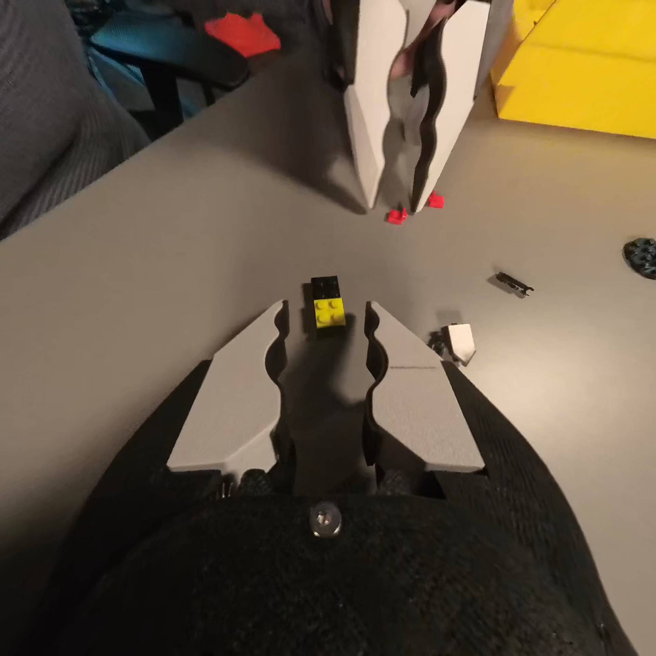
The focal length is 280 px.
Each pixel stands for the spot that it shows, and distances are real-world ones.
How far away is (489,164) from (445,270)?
0.358 feet

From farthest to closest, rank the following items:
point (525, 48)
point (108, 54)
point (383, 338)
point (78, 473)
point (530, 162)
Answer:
point (108, 54) > point (530, 162) > point (525, 48) > point (78, 473) > point (383, 338)

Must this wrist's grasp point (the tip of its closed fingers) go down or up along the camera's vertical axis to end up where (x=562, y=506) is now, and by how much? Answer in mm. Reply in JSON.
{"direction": "down", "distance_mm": 49}

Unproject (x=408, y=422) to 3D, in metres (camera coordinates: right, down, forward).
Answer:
(0.021, 0.025, 0.072)

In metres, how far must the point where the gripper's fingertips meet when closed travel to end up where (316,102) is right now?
0.186

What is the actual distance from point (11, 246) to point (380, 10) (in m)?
0.240

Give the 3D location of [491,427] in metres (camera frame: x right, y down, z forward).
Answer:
(0.042, 0.026, 0.071)

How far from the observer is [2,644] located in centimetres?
10.5

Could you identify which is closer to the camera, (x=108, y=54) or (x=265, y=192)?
(x=265, y=192)

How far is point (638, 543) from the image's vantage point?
0.437 feet

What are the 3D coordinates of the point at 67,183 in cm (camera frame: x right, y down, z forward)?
(-18.9, -10.5, 19.9)

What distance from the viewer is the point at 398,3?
13.6 centimetres

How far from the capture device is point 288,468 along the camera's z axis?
0.133m

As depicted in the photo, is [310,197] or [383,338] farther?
[310,197]

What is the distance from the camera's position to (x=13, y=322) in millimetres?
148

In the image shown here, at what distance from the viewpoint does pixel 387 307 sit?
0.167 m

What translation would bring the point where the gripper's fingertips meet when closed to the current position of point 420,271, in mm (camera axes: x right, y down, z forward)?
(60, -23, 24)

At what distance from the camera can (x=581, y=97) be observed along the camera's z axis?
0.211 meters

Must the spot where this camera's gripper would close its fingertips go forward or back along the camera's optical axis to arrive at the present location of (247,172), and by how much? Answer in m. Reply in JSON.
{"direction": "forward", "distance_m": 0.042}

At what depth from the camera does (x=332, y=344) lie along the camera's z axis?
0.156 m

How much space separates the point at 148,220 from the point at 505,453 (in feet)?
0.708

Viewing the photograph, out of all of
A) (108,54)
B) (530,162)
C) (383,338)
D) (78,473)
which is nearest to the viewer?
(383,338)

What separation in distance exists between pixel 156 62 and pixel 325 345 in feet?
1.732

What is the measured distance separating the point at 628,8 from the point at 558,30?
1.35 inches

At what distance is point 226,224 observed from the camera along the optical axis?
0.588ft

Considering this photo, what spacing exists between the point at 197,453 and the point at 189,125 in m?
0.242
